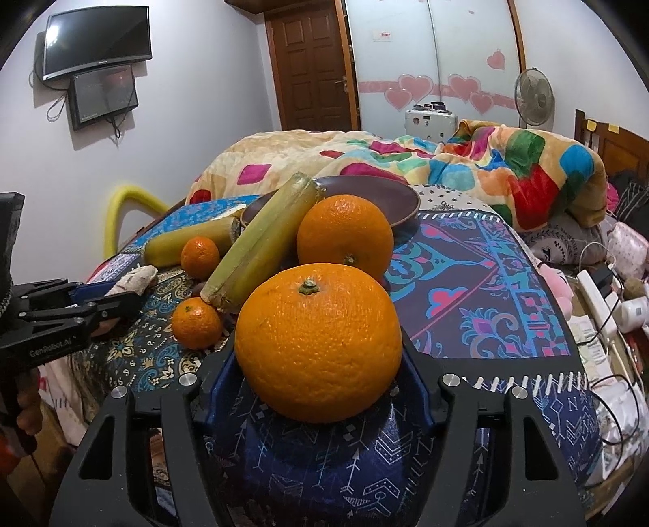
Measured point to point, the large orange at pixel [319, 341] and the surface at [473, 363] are 92 millimeters apart.
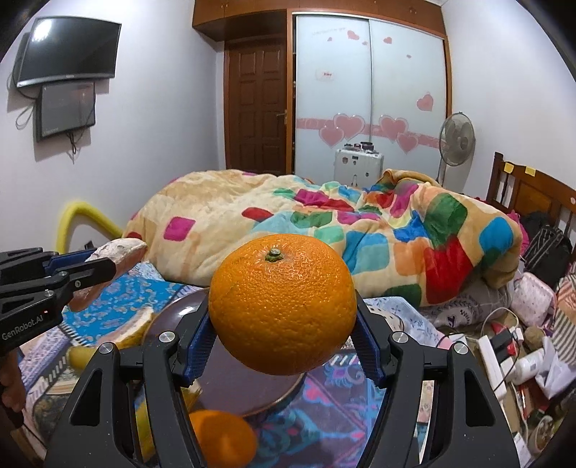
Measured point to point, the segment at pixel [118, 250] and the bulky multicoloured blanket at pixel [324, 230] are 490 millimeters apart.
